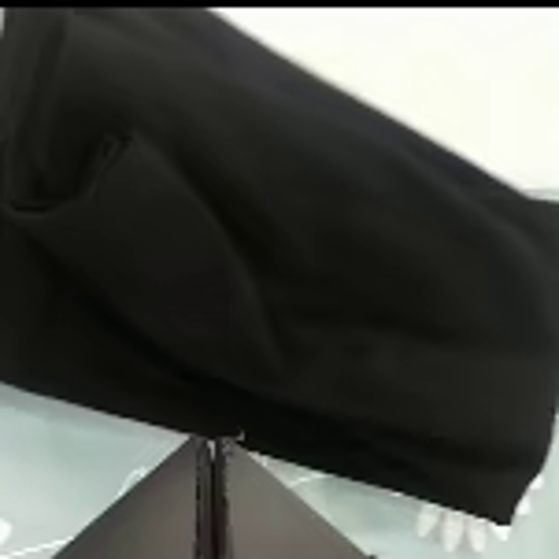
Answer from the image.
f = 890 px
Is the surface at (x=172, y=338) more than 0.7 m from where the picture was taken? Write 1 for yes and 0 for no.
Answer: 0
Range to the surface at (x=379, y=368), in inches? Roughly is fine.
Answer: 17 in
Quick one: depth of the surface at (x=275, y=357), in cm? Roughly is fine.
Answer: 41 cm
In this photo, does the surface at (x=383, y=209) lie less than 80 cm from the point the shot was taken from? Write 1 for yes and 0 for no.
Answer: 1
